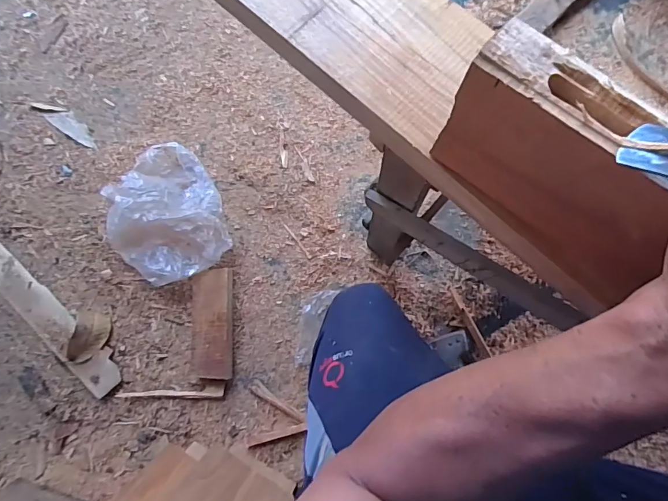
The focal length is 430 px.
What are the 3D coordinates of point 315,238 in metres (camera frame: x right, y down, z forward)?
(-0.033, -0.023, 0.803)

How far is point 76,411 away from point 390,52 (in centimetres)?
80.9

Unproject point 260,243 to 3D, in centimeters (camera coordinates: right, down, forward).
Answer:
(-13.5, -1.4, 80.6)

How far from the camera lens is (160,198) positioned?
739mm

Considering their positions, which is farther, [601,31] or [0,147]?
[0,147]

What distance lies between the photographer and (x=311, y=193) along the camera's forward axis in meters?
0.816

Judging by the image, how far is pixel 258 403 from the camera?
2.485ft

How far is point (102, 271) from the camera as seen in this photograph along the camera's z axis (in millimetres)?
803

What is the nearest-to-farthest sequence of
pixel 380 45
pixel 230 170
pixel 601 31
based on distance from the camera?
pixel 380 45 < pixel 601 31 < pixel 230 170

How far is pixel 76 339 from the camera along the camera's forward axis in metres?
0.755

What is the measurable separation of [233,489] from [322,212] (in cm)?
46.3

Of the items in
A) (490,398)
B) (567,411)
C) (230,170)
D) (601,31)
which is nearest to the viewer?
(567,411)

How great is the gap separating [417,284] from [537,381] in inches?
22.15

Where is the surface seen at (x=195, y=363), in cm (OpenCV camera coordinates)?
(-23.6, 19.1, 76.2)

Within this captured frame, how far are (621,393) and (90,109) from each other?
3.071 feet

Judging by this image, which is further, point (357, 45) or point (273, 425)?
point (273, 425)

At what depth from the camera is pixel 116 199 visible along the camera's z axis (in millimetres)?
699

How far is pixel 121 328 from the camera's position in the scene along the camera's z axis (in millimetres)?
791

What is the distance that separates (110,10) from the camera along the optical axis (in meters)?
0.865

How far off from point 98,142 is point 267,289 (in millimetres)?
424

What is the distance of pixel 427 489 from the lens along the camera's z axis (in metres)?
0.255

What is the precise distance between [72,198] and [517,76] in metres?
0.856

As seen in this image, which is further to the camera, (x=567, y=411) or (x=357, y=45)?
(x=357, y=45)
